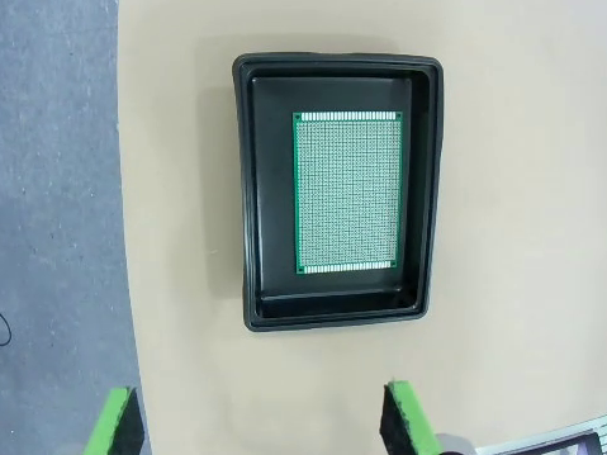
In the real world, the longest dimension of the BCB is about 12cm.
The BCB is approximately 8cm in width.
The range from the camera to the BCB is 32cm.
